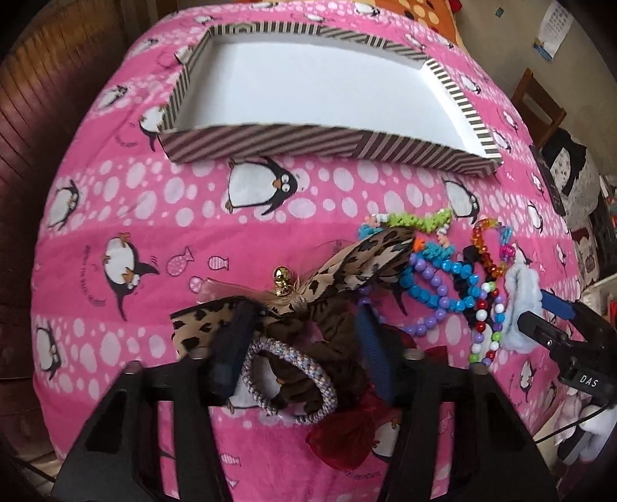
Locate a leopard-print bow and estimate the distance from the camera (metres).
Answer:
(347,266), 0.116 metres

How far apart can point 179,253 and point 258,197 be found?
0.066 m

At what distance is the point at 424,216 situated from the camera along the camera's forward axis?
0.589ft

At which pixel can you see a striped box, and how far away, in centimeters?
[269, 145], 15.6 centimeters

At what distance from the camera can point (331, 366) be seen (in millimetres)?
115

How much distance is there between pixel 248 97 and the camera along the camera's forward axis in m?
0.187

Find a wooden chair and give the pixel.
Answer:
(536, 104)

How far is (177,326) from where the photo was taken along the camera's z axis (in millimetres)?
103

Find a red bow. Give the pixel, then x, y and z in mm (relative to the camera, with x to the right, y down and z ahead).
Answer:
(347, 432), at (23, 100, 105)

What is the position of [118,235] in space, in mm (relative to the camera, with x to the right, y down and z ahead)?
(-137, -13, 135)

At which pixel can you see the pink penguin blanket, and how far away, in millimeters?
[154,231], 142 millimeters

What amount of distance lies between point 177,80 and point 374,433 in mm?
300

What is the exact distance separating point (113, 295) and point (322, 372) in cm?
14.6

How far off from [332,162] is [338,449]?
202mm

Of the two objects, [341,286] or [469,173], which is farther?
[469,173]

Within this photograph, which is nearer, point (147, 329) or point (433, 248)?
point (147, 329)

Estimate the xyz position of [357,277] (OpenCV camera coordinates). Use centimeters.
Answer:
(2.6, 1.2, 11.5)

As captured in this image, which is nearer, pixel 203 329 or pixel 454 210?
pixel 203 329

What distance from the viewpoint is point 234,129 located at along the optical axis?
0.442 ft

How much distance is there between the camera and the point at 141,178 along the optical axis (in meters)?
0.150

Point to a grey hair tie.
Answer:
(289, 374)

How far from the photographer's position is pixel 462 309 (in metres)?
0.150

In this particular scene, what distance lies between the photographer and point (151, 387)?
0.061m
